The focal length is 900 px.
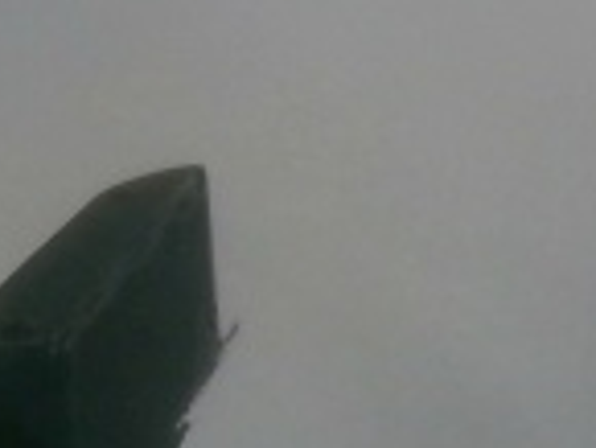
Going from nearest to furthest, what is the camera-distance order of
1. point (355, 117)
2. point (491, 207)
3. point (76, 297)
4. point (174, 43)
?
1. point (76, 297)
2. point (491, 207)
3. point (355, 117)
4. point (174, 43)

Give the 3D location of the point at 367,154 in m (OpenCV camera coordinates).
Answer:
(0.019, -0.019, 0.240)

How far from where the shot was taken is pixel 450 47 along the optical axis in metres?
0.268

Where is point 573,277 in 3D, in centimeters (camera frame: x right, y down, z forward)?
(6.5, 1.3, 20.3)

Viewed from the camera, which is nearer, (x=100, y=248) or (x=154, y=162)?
(x=100, y=248)

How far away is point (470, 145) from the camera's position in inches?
9.34

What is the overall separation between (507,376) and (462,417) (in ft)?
0.045

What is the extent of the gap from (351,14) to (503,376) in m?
0.140

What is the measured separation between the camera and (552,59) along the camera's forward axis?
25.9 cm

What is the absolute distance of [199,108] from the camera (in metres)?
0.260

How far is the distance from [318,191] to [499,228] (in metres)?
0.048

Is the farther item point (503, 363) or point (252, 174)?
point (252, 174)

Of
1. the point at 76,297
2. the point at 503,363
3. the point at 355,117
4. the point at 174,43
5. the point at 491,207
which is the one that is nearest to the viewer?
the point at 76,297

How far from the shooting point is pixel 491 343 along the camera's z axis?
0.194m

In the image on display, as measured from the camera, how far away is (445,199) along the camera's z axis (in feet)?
0.738

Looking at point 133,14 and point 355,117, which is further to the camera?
point 133,14

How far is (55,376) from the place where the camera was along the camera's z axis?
0.069 metres

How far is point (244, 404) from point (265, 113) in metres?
0.094

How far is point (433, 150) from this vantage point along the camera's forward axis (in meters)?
0.238

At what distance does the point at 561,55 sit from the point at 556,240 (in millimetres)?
75

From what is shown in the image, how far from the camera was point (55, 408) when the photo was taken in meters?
0.070

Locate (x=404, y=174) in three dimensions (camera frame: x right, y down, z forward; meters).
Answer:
(0.028, -0.013, 0.233)
